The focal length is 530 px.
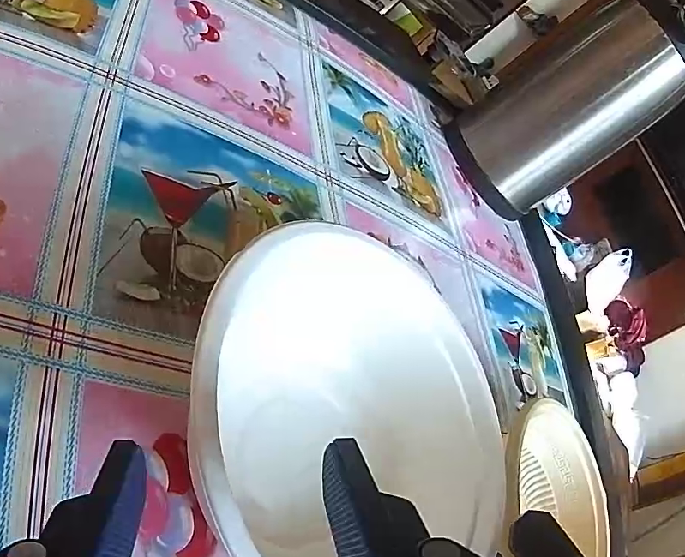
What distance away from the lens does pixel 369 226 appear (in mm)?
332

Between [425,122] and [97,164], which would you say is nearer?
[97,164]

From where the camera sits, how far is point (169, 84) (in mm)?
263

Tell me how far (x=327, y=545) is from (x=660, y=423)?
2.265 m

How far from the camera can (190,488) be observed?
0.542 ft

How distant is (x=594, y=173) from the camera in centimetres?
243.4

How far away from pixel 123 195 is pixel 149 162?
2.7 cm

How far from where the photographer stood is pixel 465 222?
1.491ft

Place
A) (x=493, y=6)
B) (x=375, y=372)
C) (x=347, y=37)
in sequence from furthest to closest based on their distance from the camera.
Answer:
1. (x=493, y=6)
2. (x=347, y=37)
3. (x=375, y=372)

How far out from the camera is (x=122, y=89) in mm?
237

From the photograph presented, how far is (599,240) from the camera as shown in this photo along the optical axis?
2.302 meters

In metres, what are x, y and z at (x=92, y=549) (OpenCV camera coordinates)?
(-0.040, 0.045, 0.072)

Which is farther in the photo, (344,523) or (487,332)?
(487,332)

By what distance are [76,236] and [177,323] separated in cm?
5.2

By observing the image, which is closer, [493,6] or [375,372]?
[375,372]

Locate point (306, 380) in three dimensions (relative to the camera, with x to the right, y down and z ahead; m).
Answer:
(-0.015, 0.042, 0.217)

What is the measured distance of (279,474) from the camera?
195mm

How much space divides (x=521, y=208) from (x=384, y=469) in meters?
0.383

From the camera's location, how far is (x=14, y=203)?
167 millimetres

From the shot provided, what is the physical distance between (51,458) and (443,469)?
0.509 ft

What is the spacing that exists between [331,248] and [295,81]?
0.721 feet

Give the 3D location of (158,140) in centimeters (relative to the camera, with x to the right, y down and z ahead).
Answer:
(-8.6, -6.7, 23.6)

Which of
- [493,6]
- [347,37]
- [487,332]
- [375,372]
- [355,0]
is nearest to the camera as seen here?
[375,372]
